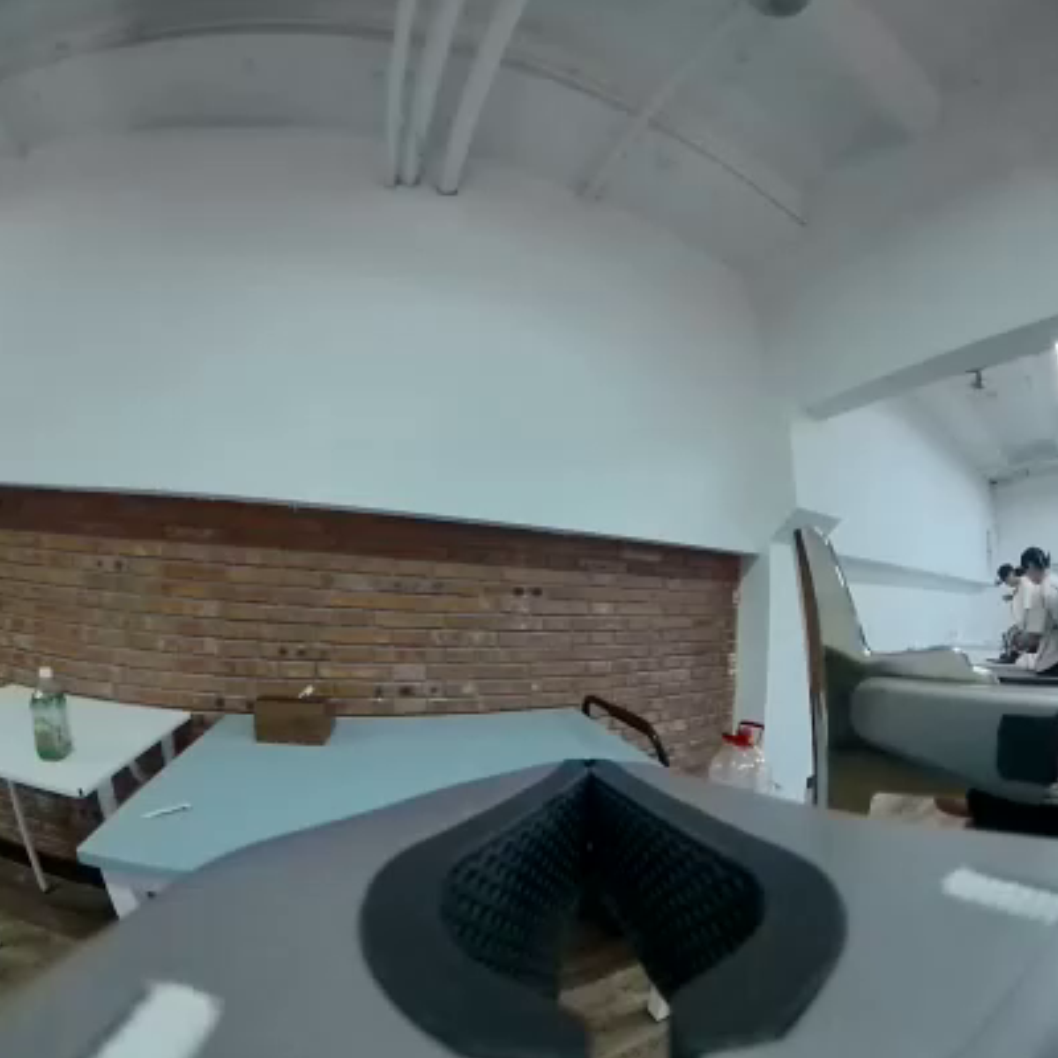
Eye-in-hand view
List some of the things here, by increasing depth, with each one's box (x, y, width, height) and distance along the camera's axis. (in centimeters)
- brown tissue box: [254, 696, 82, 50], 86.5 cm
- clear plastic jar: [709, 733, 58, 58], 132.1 cm

